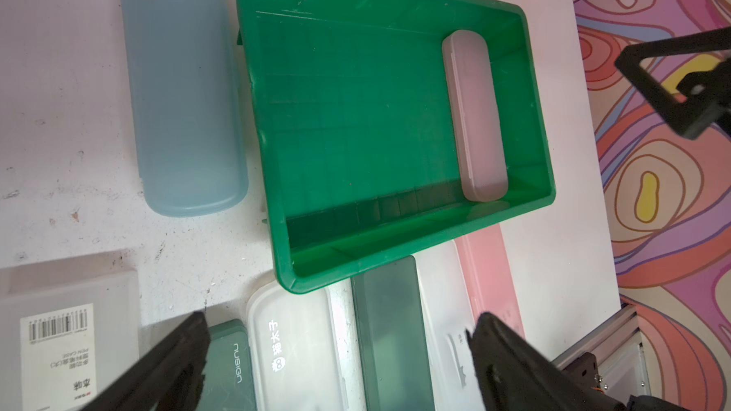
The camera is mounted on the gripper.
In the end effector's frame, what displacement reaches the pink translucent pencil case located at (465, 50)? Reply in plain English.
16.7 cm right, 6.0 cm up and 33.0 cm forward, relative to the hand.
